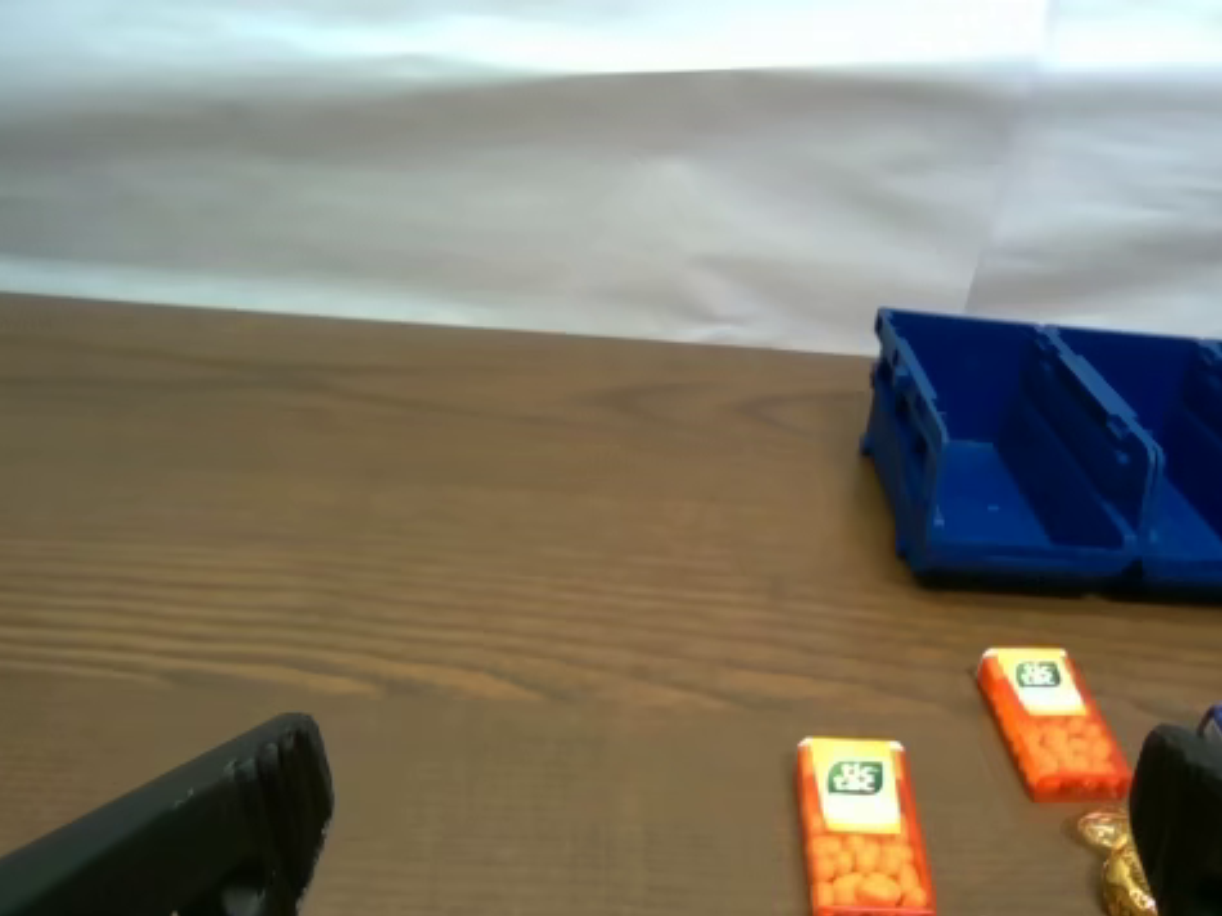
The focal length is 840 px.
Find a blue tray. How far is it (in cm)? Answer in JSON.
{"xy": [1104, 459], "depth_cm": 39.5}
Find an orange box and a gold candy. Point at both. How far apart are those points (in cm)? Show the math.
Orange box: at (865, 845), depth ≈ 26.8 cm
Gold candy: at (1104, 824), depth ≈ 29.0 cm
Offset across the image ≈ 8.8 cm
Depth offset = 29.0 − 26.8 = 2.2 cm
Total distance = √(offset across the image² + depth offset²) = √(8.8² + 2.2²) = 9.1 cm
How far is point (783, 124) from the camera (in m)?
0.547
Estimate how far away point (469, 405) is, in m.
0.515
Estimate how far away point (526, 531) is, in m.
0.413
